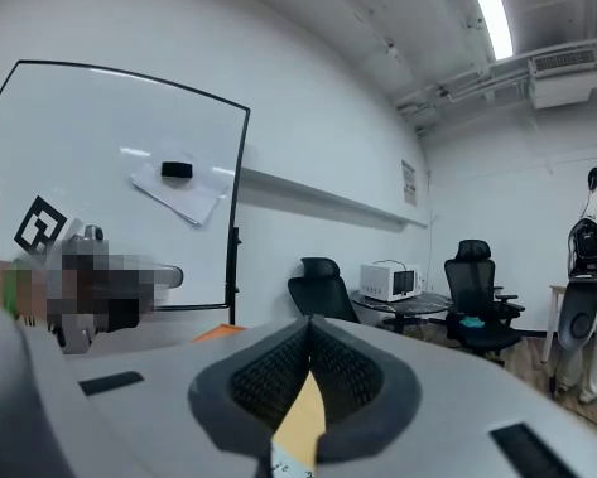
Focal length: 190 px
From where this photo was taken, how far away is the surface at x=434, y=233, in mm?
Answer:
2375 millimeters
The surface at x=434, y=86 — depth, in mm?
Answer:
1476 millimeters
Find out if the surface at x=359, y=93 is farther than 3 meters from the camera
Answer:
nope
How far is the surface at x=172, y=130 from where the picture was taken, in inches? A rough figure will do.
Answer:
23 inches
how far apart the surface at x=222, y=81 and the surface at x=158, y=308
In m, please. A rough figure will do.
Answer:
1.13 meters
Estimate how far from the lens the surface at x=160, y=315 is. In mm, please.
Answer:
802 millimeters
